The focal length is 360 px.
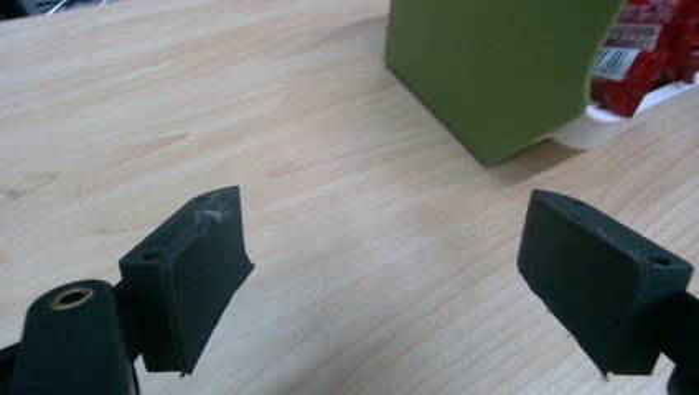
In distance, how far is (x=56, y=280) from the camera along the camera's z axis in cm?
16.6

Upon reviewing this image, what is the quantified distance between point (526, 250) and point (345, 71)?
8.18 inches

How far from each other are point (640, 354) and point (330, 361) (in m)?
0.110

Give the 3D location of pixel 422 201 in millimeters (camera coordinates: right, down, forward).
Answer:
(42, 3, 199)

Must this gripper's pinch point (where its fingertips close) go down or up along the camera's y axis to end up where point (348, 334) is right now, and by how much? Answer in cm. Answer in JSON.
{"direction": "down", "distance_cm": 5.4}

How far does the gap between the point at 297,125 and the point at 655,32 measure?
0.183m

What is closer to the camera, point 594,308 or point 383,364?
point 594,308

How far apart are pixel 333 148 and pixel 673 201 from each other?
19.8 centimetres

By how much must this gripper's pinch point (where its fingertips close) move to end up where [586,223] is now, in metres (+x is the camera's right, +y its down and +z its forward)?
(0.042, -0.001, -0.034)

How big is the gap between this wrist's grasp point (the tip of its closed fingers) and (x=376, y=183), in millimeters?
95

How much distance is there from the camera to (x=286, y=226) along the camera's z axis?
187 mm

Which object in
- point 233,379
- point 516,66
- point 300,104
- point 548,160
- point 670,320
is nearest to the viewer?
point 670,320

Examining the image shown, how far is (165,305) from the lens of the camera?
0.217ft

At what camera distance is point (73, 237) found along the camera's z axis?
0.588ft

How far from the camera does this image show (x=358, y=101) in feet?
0.813

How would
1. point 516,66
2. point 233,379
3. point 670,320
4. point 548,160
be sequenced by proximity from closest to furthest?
point 670,320 → point 233,379 → point 516,66 → point 548,160

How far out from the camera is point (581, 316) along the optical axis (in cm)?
7.8

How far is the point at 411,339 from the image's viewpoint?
0.155 metres

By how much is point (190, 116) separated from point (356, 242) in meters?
0.142

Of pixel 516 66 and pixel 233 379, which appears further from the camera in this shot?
pixel 516 66

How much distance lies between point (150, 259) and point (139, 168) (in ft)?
0.538

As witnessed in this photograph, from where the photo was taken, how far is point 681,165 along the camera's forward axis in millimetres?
219

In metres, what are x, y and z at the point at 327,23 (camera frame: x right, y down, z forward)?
(-0.018, -0.150, 0.307)

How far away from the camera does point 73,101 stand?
0.780 feet

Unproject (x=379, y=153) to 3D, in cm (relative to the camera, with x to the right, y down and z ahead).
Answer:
(2.0, -2.6, 21.9)

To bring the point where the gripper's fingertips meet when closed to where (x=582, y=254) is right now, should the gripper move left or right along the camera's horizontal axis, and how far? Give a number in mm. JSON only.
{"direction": "right", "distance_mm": 41}
